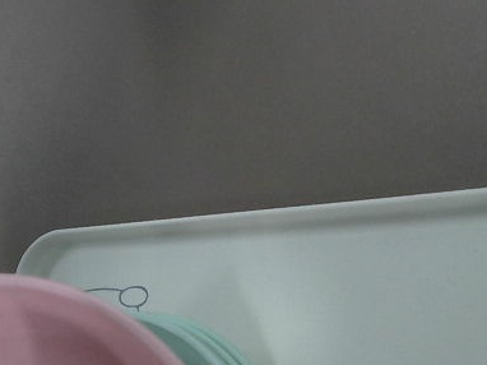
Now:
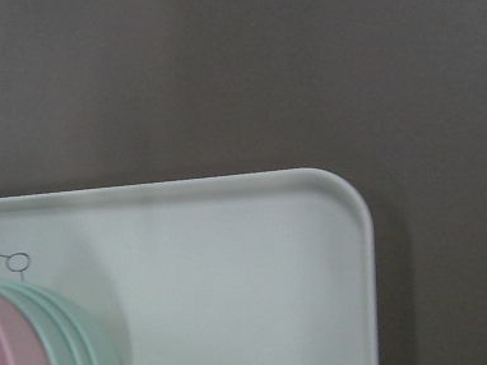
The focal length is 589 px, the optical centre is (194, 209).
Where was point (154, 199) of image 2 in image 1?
[304, 224]
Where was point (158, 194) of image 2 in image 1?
[309, 218]
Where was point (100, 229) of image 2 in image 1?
[235, 258]
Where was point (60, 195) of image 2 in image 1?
[188, 221]
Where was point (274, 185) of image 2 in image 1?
[458, 206]
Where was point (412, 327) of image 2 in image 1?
out of view
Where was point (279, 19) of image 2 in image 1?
[450, 25]
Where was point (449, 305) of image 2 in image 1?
out of view
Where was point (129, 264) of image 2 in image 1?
[274, 298]
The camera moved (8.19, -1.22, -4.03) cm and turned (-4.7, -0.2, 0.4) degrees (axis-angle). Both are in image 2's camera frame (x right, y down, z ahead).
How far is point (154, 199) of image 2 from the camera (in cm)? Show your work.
In image 1: (304, 224)
Lens distortion: small
Corrected for the turn = (304, 224) rotated by (4.7, 0.2, -0.4) degrees = (306, 175)
Parallax in x = 306 − 154 = 152 px
Pixels from centre = 306 − 194 = 112 px
Depth = (focal length × move right − pixels from centre × move ahead) / parallax = (589 × 8.19 − 112 × (-4.03)) / 152 = (4823.91 − (-451.36)) / 152 = 5275.27 / 152 = 34.7 cm
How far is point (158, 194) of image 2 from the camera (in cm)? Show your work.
In image 1: (309, 218)
Lens distortion: small
Corrected for the turn = (309, 218) rotated by (4.7, 0.2, -0.4) degrees = (311, 169)
Parallax in x = 311 − 158 = 153 px
Pixels from centre = 311 − 194 = 117 px
Depth = (focal length × move right − pixels from centre × move ahead) / parallax = (589 × 8.19 − 117 × (-4.03)) / 153 = (4823.91 − (-471.51)) / 153 = 5295.42 / 153 = 34.6 cm
